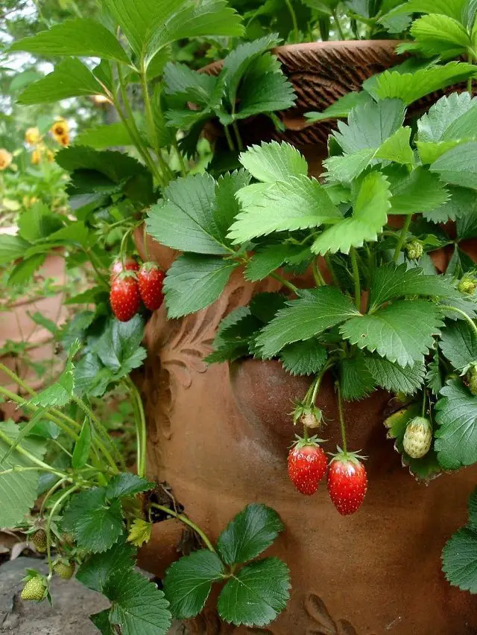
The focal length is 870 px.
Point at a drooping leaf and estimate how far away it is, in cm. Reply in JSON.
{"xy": [305, 318], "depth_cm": 44.5}
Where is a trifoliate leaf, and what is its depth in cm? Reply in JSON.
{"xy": [285, 209], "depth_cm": 42.6}
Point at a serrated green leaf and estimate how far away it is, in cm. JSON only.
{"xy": [75, 42], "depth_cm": 50.8}
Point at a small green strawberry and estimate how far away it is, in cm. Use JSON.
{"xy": [417, 437], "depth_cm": 46.7}
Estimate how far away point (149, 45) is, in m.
0.532
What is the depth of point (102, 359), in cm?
63.2
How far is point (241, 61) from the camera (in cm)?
56.2
